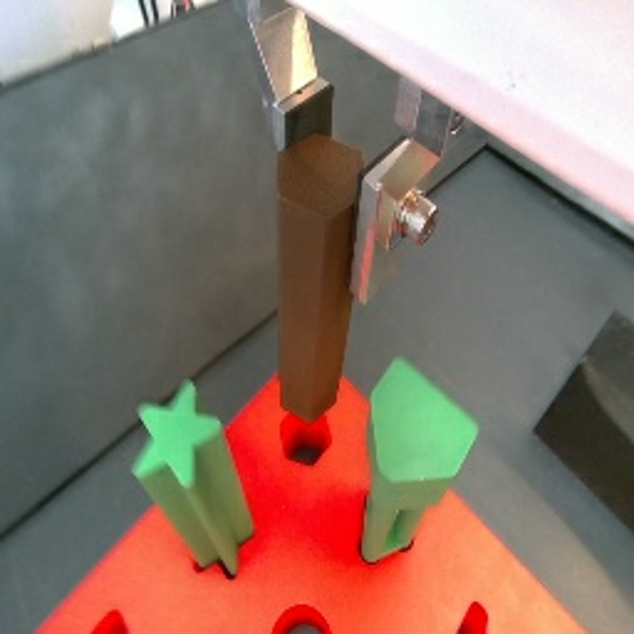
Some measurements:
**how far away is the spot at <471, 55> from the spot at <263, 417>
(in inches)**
8.9

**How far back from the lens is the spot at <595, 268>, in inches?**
15.8

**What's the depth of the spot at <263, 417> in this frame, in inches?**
10.7

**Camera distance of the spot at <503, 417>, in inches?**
12.7

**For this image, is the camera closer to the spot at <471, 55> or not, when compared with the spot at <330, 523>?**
Yes.

